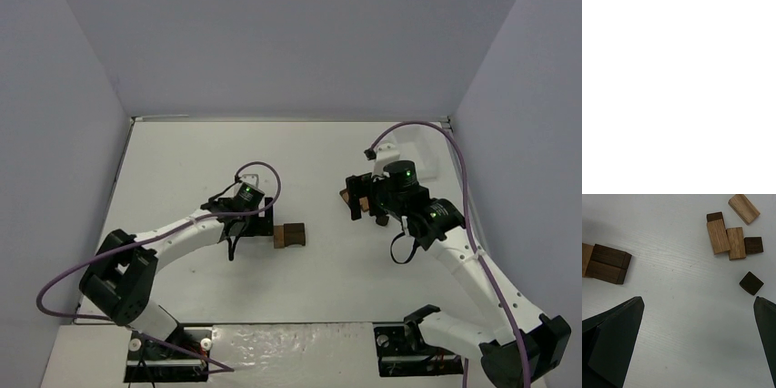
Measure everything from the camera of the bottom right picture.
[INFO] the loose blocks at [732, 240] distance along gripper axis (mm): 194
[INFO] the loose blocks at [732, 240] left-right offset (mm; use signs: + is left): -64
